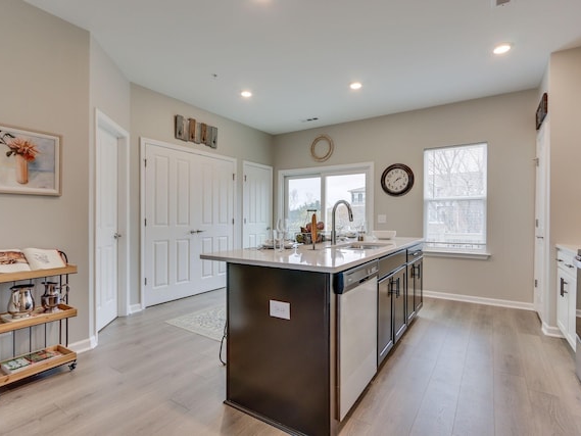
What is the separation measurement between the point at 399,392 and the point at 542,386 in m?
1.01

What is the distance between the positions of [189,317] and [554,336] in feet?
12.6

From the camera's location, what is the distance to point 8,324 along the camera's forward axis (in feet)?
6.90

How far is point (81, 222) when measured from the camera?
2.74m

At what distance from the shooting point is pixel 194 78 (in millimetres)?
3668

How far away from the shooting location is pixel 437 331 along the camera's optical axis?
316 cm

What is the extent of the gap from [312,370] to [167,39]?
3011mm

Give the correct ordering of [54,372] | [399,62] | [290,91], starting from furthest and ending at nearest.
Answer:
[290,91] > [399,62] > [54,372]

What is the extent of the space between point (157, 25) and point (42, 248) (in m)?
2.06

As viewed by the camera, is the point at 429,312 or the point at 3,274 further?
the point at 429,312

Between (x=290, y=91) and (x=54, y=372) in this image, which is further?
(x=290, y=91)

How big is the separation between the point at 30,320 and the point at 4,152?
47.8 inches

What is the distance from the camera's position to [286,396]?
1731 millimetres

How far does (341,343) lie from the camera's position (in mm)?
1645

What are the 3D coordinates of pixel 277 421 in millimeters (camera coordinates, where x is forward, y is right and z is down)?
(1759, -73, 1150)

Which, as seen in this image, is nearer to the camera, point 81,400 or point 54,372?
point 81,400

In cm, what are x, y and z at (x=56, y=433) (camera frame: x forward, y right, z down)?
(171, -126, 116)

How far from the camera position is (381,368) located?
2409 millimetres

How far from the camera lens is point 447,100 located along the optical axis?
14.0 feet

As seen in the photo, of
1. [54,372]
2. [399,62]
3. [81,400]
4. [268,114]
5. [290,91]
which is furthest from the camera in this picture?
[268,114]

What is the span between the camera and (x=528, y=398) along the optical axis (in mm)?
1965

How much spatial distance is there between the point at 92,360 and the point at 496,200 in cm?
481

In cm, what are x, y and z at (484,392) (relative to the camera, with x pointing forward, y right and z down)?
(205, 130, 117)
